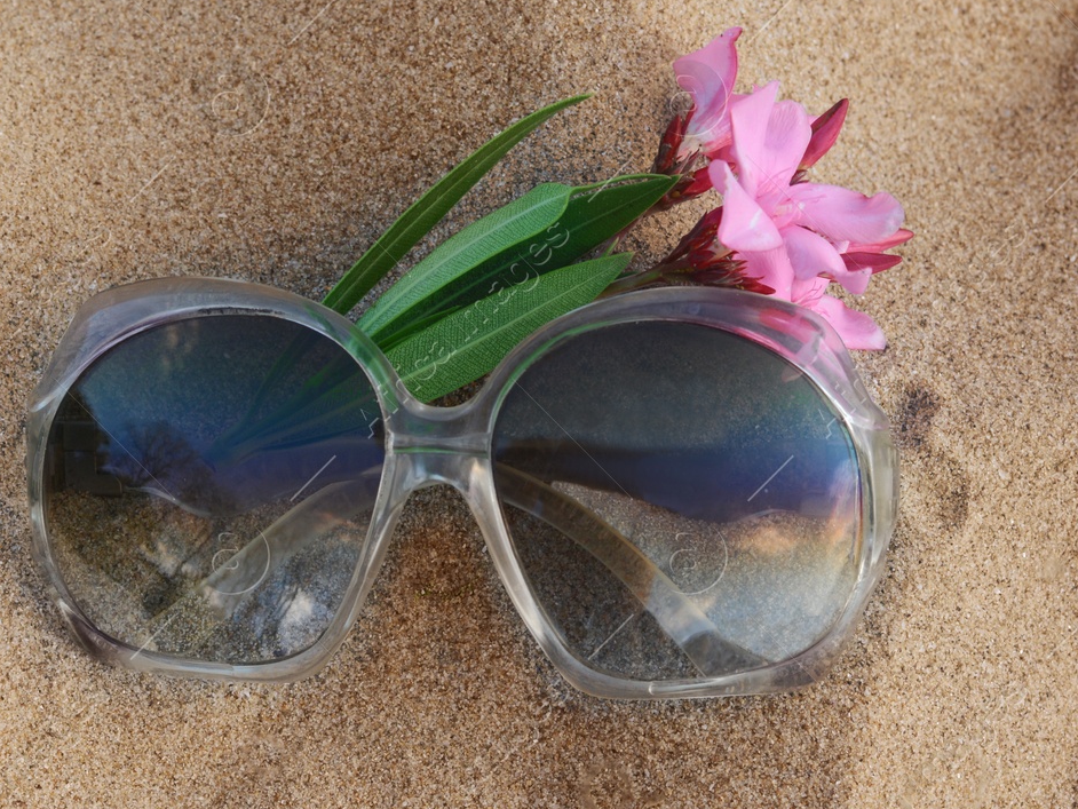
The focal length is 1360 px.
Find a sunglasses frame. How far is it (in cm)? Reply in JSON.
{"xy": [466, 461], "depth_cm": 23.1}
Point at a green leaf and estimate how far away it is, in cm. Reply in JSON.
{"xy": [532, 252], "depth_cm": 23.2}
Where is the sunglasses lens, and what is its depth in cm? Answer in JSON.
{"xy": [676, 499], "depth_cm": 22.6}
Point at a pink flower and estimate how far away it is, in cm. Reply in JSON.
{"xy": [776, 197], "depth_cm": 20.7}
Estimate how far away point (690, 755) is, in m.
0.236
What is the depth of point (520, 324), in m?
0.230
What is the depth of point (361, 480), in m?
0.227
